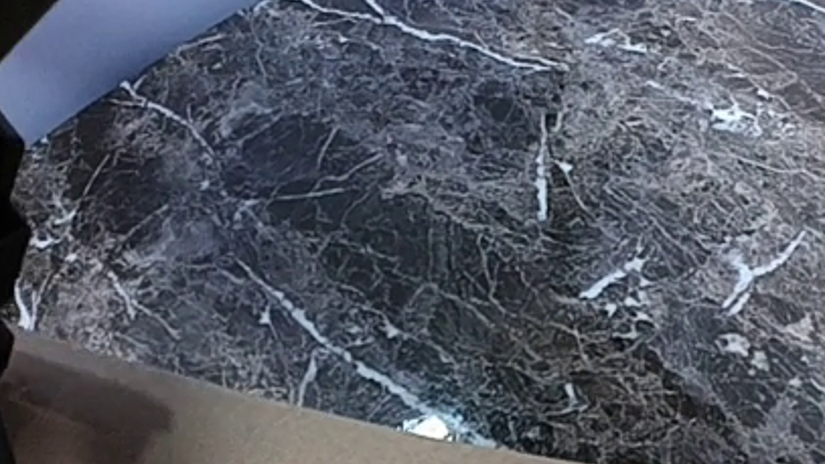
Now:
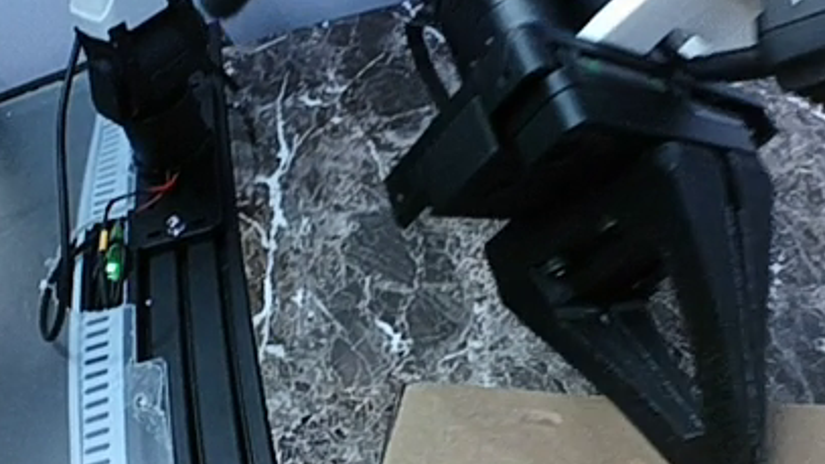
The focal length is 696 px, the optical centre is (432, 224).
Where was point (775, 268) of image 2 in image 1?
[634, 266]
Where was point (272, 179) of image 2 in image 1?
hidden
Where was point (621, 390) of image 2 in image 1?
moved
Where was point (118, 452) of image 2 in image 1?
out of view
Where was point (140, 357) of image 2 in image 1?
out of view
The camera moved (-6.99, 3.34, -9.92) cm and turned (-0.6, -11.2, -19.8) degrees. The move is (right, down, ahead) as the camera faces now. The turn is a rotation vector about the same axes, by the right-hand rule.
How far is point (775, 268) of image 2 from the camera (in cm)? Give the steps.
Match in image 1: (634, 266)
Lens distortion: too large to triangulate
Estimated depth ≈ 41.8 cm
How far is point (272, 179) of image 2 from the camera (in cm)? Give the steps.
Match in image 1: hidden, so can't triangulate
Estimated depth ≈ 51.7 cm
